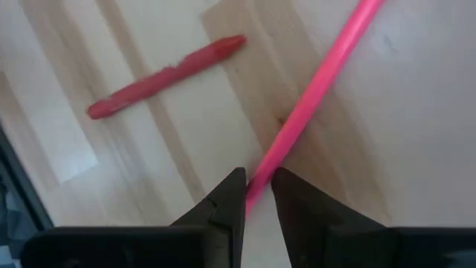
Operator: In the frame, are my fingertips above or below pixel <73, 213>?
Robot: In the frame, the fingertips are above pixel <73, 213>.
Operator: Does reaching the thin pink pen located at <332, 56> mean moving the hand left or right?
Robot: Right, that's it.
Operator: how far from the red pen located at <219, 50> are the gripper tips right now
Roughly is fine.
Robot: 6 centimetres.
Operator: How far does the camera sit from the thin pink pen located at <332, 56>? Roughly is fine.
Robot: Looks like 9 centimetres.
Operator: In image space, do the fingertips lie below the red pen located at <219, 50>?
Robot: Yes.
